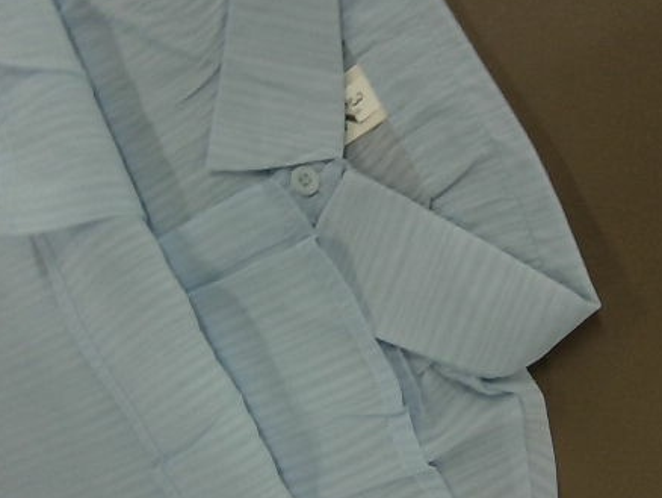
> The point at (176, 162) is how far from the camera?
The z-distance from the camera to the point at (176, 162) is 30.3 centimetres.
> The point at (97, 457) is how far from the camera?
The z-distance from the camera to the point at (97, 457) is 32.2 centimetres.
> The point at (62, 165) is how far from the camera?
The z-distance from the camera to the point at (62, 165) is 31.0 centimetres.
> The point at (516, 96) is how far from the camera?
The z-distance from the camera to the point at (516, 96) is 25.5 centimetres.
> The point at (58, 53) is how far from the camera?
The z-distance from the camera to the point at (58, 53) is 30.8 centimetres.
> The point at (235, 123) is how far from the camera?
The z-distance from the camera to the point at (235, 123) is 29.1 centimetres.
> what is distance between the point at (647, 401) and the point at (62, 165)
Taking depth into account, the point at (647, 401) and the point at (62, 165) are 25.6 centimetres apart.
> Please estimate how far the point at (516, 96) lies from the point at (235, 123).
The distance from the point at (516, 96) to the point at (235, 123) is 11.4 centimetres.
